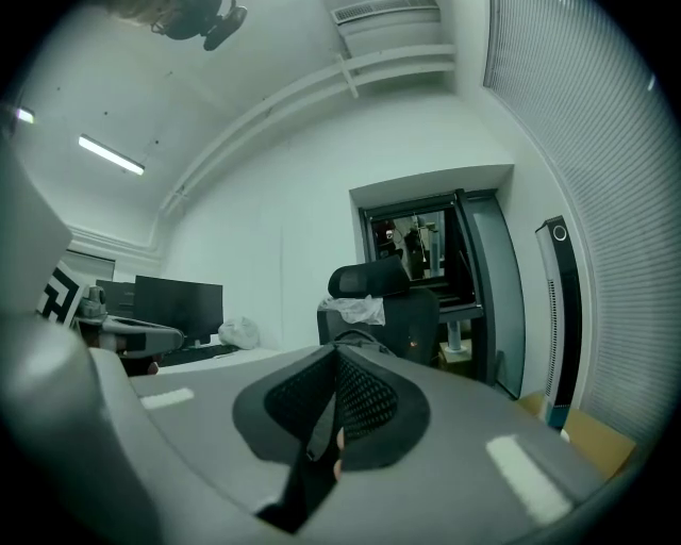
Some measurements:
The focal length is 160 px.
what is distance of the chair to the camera ~0.60 m.
